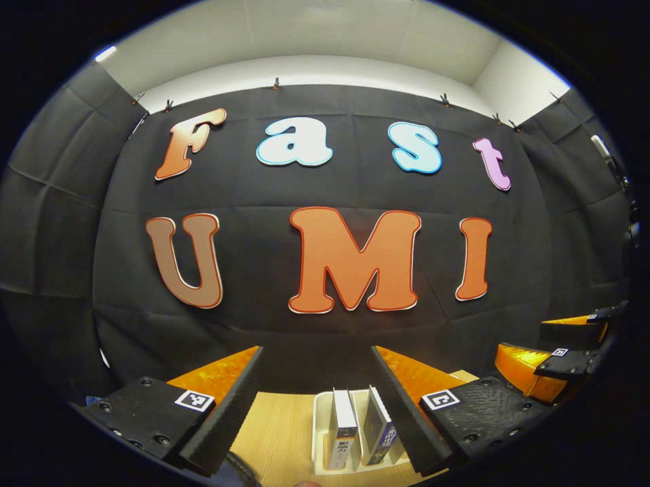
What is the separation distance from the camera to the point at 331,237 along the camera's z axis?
1.781ft

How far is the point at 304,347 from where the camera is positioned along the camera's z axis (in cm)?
55.3

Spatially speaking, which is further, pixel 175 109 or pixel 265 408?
pixel 175 109

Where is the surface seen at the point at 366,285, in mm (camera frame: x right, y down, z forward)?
(109, 124, 544)

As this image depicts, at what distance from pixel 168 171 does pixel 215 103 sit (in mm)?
359

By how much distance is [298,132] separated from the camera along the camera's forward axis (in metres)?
0.577

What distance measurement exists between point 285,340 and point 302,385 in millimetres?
217

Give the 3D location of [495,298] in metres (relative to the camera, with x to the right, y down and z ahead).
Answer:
(0.616, 0.216, 0.570)

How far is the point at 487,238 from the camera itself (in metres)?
0.563

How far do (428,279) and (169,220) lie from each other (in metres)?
0.786

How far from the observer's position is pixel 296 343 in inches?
21.69

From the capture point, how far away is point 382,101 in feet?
2.010

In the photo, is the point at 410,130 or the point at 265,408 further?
the point at 410,130

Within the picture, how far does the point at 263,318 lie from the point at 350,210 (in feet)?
1.343

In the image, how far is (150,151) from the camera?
21.78 inches

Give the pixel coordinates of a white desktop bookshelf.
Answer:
[320,432]

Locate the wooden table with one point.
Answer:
[277, 423]

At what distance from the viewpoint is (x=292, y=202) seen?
0.552 m
